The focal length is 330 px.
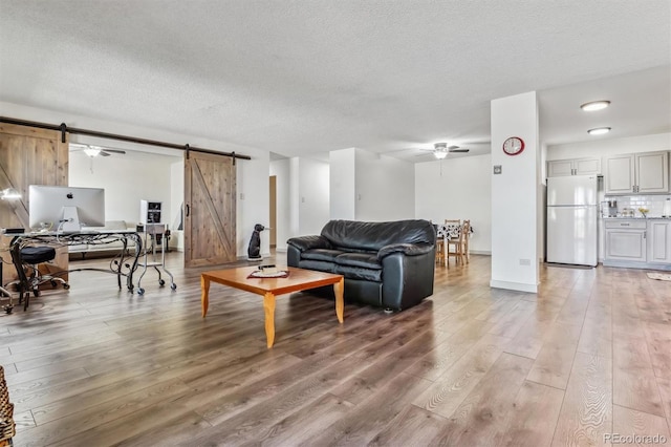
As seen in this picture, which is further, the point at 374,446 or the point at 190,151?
the point at 190,151

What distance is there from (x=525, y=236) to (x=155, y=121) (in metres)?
5.50

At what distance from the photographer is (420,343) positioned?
7.75ft

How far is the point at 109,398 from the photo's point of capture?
5.41ft

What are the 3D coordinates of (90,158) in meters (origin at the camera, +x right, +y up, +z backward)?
(-5.82, 1.53, -7.75)

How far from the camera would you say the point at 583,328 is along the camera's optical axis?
264 centimetres

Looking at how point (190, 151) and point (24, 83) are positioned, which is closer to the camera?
point (24, 83)

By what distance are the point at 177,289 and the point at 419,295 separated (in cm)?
298

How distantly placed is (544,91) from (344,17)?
282 cm

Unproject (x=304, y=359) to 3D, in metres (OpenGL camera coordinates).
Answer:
(-0.20, -0.87, -2.10)

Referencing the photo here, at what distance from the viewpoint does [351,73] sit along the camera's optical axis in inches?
135

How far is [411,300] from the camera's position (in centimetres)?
321

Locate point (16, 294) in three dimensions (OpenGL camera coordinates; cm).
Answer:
(-381, -84, -389)

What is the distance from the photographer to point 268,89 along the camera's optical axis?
3854 millimetres

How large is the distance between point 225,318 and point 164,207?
7206 mm

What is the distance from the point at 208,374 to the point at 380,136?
17.2 feet

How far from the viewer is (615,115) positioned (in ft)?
15.7

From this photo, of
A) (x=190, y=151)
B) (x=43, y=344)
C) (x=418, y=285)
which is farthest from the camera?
(x=190, y=151)

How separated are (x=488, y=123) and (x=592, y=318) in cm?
337

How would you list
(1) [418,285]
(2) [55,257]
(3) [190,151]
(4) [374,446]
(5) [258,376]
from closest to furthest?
(4) [374,446] → (5) [258,376] → (1) [418,285] → (2) [55,257] → (3) [190,151]

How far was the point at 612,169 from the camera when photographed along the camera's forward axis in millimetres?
6055

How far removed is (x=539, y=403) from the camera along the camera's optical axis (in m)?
1.59
